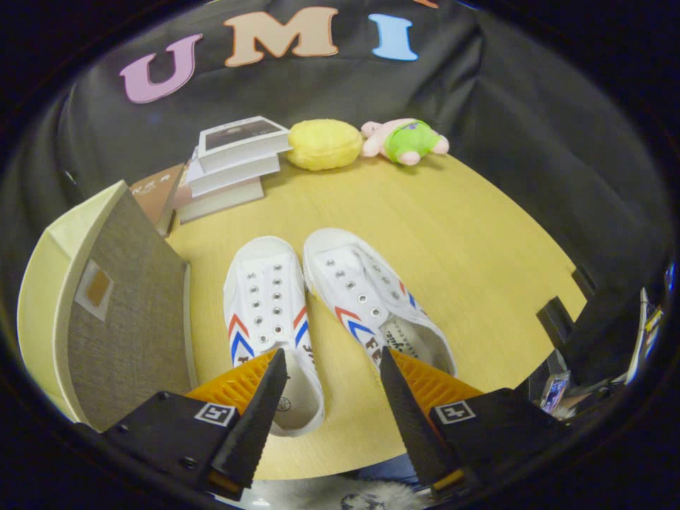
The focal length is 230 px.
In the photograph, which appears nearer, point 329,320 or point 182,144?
point 329,320

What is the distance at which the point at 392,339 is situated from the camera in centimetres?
18.0

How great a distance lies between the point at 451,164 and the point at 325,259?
0.446 metres

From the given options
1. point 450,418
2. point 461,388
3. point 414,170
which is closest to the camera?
point 450,418

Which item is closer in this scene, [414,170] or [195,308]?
[195,308]

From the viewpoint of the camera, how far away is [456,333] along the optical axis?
0.750ft

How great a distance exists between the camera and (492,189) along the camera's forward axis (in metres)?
0.407

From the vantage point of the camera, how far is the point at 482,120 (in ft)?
2.117

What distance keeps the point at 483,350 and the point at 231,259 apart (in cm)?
35.0

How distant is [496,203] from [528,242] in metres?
0.115

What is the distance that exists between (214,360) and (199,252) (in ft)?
0.608

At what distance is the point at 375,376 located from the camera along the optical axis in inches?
7.82

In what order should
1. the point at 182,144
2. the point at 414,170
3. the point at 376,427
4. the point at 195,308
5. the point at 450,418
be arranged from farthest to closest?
the point at 182,144, the point at 414,170, the point at 195,308, the point at 376,427, the point at 450,418

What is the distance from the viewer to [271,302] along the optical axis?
0.196m

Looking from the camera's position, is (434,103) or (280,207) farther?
(434,103)

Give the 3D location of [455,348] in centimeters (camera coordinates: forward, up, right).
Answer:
(21.7, -11.9, 13.0)

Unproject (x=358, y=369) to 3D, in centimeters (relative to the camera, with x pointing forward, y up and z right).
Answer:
(20.5, -13.0, 1.8)

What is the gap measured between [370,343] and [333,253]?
0.107m

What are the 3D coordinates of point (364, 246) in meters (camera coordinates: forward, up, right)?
(0.245, 0.011, 0.026)

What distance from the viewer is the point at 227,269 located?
0.938 feet

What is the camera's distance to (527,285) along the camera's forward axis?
0.257m

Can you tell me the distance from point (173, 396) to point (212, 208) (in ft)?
1.219

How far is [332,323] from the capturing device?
23.8cm
